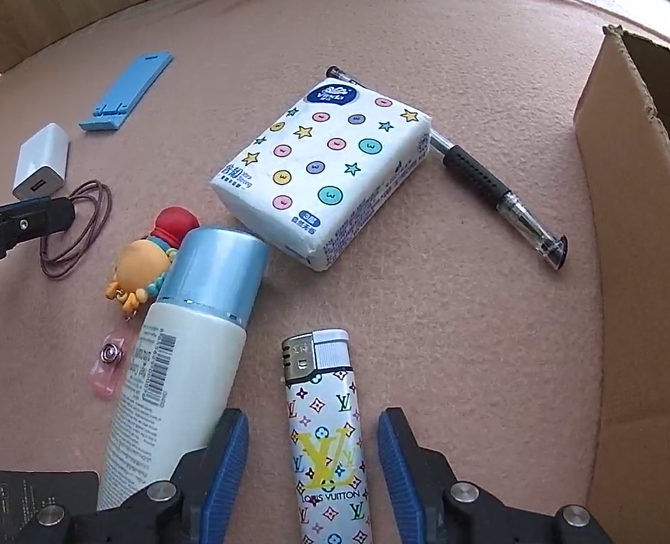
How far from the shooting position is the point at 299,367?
0.404 feet

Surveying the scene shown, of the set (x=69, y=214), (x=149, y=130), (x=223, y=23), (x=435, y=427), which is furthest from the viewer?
(x=223, y=23)

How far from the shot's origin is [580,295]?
13.0 centimetres

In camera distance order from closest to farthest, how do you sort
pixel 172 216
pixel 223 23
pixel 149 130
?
pixel 172 216
pixel 149 130
pixel 223 23

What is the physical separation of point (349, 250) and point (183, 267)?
6.3cm

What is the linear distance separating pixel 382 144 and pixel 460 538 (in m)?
0.12

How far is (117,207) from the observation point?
0.18 metres

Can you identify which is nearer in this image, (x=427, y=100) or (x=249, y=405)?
(x=249, y=405)

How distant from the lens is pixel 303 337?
12.7 centimetres

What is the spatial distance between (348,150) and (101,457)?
15.9cm

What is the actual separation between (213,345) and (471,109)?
0.16 metres

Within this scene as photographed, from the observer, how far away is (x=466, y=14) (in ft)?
0.70

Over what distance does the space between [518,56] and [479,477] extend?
22.8cm

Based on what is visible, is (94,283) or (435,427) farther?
(94,283)

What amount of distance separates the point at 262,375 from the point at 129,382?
48mm

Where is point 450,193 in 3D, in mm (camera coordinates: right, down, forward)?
(48, -34, 155)

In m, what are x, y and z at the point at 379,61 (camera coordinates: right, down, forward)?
(0.027, -0.122, 0.196)

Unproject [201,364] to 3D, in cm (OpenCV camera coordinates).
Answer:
(-4.0, 2.7, 10.7)

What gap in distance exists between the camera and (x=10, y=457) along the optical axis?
128 mm

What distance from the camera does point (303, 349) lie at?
0.12m

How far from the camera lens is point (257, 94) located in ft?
0.64

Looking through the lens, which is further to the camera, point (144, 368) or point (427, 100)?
point (427, 100)

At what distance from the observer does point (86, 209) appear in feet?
0.60
